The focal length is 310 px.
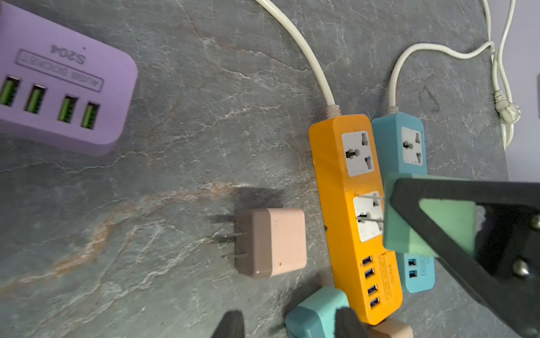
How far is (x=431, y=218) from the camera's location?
16.0cm

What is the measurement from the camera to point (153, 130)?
7.84 inches

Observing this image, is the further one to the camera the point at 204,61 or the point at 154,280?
the point at 204,61

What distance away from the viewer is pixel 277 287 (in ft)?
0.78

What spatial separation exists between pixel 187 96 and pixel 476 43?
0.52m

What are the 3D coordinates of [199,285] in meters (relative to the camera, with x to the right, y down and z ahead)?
(-0.045, 0.070, 0.205)

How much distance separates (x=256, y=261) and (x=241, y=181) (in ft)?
0.18

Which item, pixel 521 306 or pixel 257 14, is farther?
pixel 257 14

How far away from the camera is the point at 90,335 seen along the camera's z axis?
17.2 centimetres

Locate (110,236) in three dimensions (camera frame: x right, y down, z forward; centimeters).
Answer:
(-9.0, 3.5, 18.1)

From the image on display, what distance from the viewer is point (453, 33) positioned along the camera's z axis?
456 mm

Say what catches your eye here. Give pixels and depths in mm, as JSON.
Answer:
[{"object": "teal strip", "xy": [409, 148], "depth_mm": 299}, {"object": "orange socket strip", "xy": [355, 210], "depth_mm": 247}]

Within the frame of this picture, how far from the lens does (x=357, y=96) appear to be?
1.026ft

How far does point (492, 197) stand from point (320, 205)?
0.455 ft

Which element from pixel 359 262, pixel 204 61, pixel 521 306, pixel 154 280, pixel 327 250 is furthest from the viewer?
pixel 327 250

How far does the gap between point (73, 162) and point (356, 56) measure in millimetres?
270

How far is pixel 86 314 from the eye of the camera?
172 millimetres

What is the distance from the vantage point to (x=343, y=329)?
0.278ft
